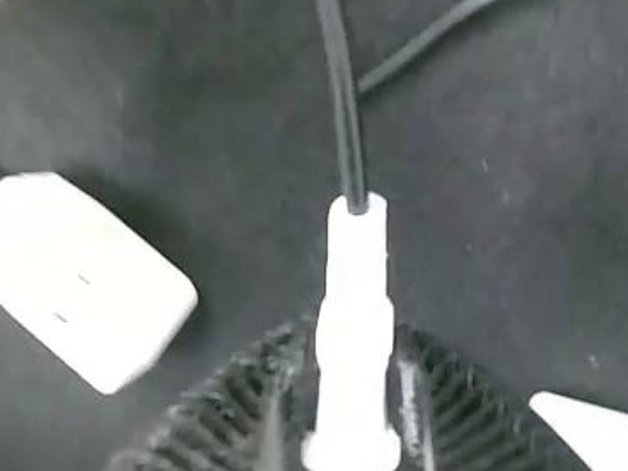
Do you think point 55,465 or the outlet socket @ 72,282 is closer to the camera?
The outlet socket @ 72,282
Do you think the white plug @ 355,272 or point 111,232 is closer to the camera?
The white plug @ 355,272
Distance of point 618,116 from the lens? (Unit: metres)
~0.175 metres
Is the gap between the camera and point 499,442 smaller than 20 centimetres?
Yep
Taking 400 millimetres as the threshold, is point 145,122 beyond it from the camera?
Nope
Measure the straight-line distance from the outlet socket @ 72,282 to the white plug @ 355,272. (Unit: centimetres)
~9.1 centimetres
